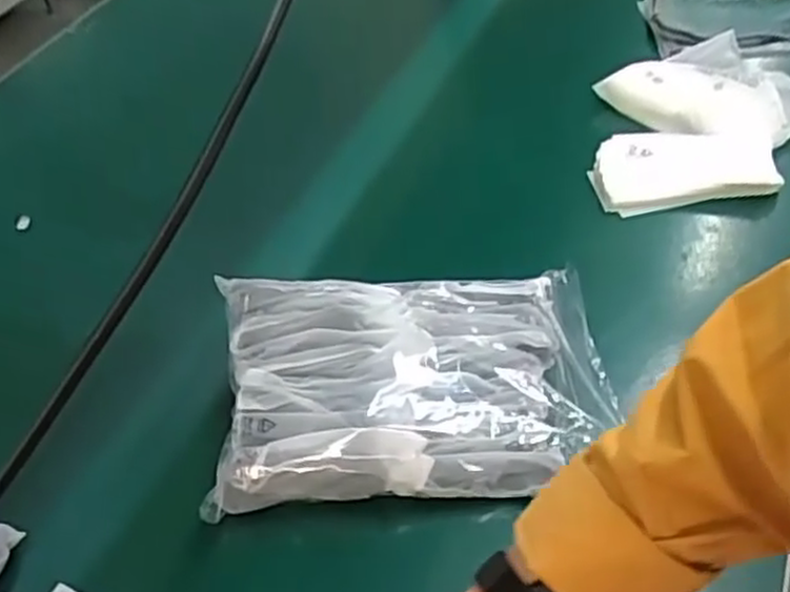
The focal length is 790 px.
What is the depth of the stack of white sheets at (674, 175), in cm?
82.3
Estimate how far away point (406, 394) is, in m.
0.615
